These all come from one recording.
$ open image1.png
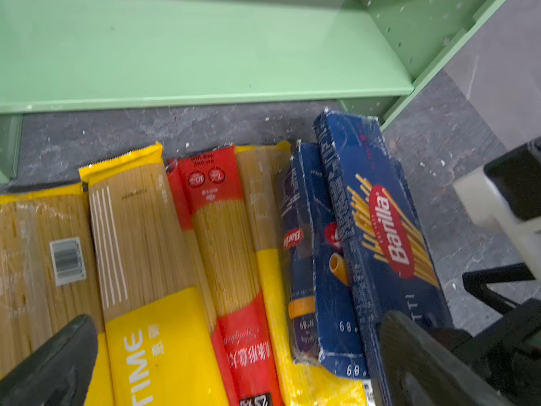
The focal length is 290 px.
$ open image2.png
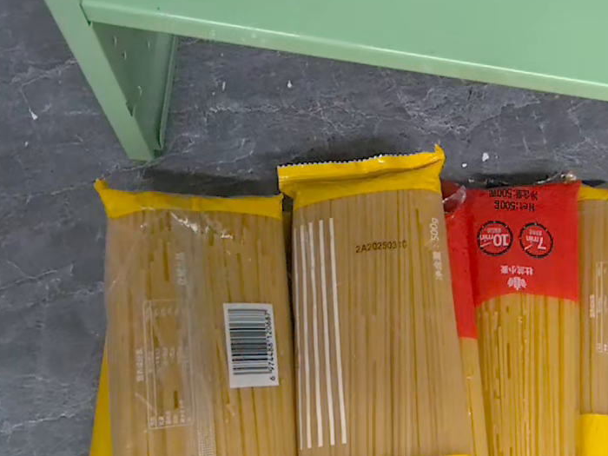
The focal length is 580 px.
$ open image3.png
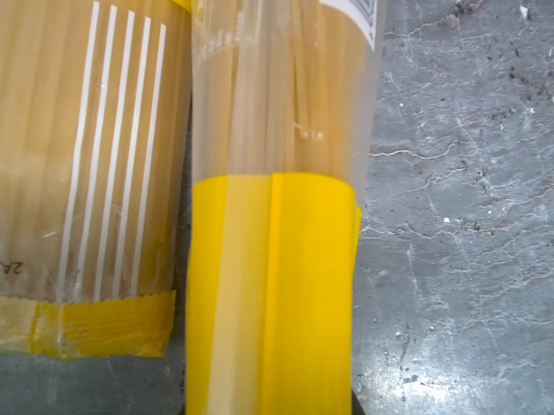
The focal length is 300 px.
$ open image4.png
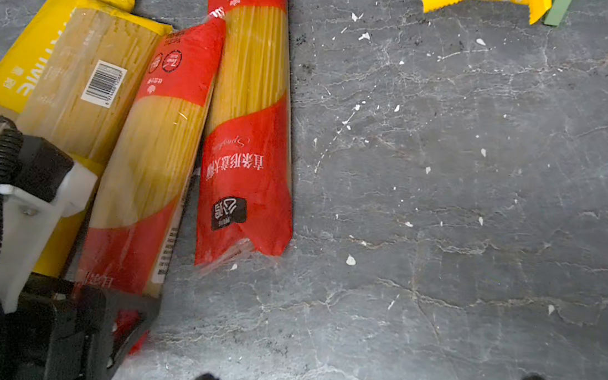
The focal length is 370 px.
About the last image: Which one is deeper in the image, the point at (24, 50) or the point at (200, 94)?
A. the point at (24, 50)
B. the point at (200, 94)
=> A
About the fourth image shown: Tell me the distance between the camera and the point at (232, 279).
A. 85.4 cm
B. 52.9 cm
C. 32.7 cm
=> C
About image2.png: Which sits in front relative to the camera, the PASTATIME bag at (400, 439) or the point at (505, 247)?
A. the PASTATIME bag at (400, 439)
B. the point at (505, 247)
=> A
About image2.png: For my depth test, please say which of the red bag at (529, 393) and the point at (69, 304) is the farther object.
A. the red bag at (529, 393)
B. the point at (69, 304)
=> B
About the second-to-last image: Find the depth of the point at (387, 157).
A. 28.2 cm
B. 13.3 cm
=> B
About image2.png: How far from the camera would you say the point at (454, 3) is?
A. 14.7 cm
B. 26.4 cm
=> B
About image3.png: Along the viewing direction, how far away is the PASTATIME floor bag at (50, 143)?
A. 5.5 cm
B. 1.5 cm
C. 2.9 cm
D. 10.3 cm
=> D
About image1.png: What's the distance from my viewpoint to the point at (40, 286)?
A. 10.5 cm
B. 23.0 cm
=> B
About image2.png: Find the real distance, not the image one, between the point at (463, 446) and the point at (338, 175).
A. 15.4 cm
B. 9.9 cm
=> A
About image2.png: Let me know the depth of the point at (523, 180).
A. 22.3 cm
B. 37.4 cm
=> B
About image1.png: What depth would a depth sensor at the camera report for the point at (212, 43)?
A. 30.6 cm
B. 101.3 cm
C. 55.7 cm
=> A
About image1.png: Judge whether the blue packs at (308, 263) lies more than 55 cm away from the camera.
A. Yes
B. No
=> B
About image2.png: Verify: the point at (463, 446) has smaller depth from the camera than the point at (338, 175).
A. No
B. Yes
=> B
